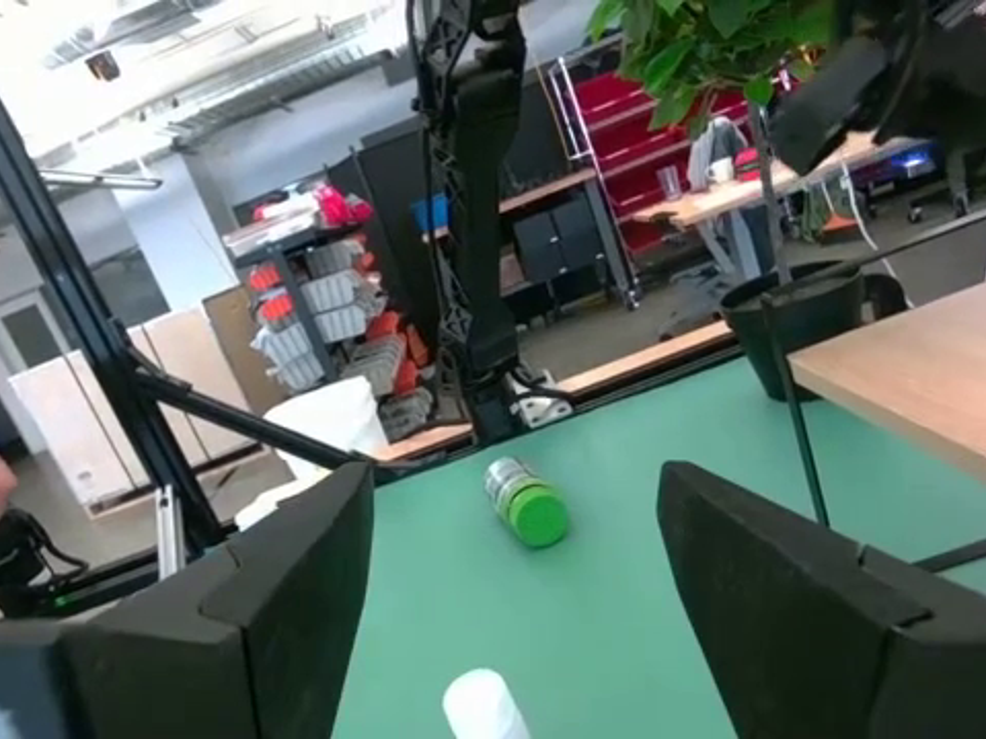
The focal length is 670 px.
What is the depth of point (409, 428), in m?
2.996
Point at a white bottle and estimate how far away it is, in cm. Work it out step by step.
Position in the image: (481, 709)
Edge pixels: (444, 704), (514, 704)
Size in the image = 514 - 444 = 70 px
Real size ≈ 3.3 cm
Depth = focal length · real size / size in the image = 670 · 3.3 / 70 = 31.6 cm
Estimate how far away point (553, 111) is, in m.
3.875
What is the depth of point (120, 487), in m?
3.475
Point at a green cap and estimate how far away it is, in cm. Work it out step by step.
Position in the image: (537, 514)
Edge pixels: (521, 491), (555, 542)
Size in the image = √((555 - 521)² + (542 - 491)²) = 61 px
Real size ≈ 4.8 cm
Depth = focal length · real size / size in the image = 670 · 4.8 / 61 = 52.7 cm
